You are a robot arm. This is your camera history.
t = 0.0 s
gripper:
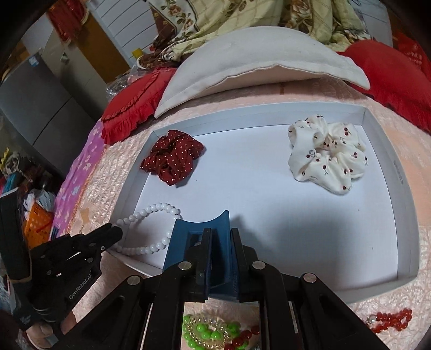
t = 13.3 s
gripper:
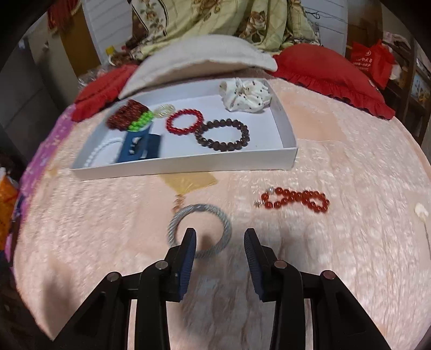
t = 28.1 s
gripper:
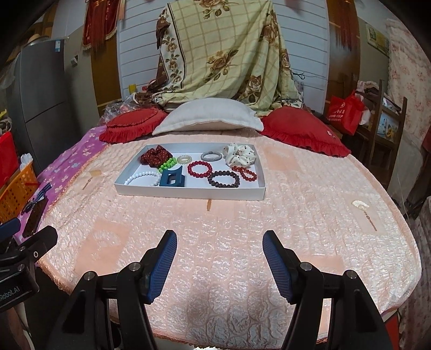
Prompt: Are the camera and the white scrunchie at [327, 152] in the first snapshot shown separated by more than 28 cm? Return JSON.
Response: {"value": false}

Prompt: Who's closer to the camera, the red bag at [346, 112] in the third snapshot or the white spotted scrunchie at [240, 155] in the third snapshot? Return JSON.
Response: {"value": "white spotted scrunchie"}

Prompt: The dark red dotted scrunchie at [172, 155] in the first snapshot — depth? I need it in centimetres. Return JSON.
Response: {"value_cm": 20}

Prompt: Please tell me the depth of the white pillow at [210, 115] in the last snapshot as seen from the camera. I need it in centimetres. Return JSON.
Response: {"value_cm": 56}

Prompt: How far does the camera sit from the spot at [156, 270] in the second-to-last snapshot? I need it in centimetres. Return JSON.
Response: {"value_cm": 7}

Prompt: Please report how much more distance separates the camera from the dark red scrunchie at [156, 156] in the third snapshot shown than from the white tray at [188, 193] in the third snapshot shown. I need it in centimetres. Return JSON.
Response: {"value_cm": 9}

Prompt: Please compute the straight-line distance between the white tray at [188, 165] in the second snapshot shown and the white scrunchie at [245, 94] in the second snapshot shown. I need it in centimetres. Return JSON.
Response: {"value_cm": 16}

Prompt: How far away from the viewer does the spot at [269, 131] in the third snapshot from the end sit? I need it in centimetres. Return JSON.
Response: {"value_cm": 20}

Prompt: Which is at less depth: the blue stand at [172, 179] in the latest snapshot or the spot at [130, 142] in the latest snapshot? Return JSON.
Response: {"value": "blue stand at [172, 179] in the latest snapshot"}

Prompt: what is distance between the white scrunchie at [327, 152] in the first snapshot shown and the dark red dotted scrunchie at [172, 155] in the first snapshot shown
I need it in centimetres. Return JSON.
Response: {"value_cm": 18}

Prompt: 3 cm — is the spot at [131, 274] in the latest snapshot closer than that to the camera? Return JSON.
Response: {"value": false}

